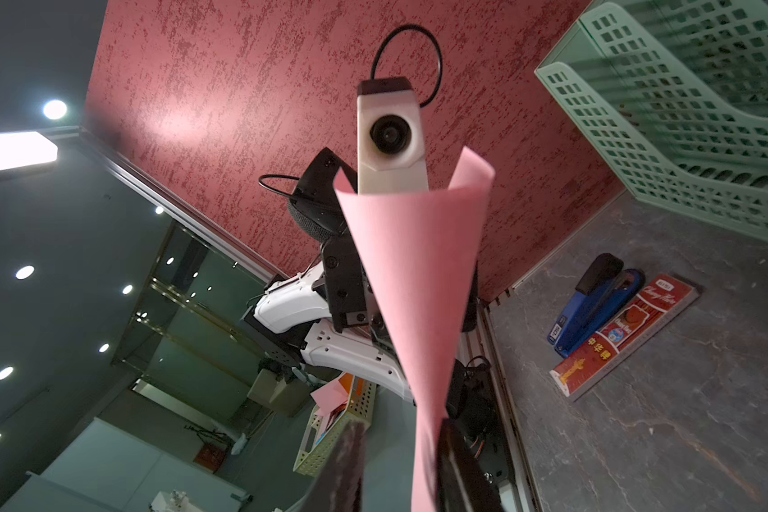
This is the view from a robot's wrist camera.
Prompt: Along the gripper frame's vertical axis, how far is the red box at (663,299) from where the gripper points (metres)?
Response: 0.117 m down.

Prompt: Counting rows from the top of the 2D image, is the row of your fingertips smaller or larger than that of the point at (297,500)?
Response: Smaller.

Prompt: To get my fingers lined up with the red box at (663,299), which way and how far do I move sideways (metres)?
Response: 0.334 m to the right.

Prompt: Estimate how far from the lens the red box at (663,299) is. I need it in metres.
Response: 0.378 m.

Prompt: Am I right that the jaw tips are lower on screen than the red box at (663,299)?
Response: Yes.

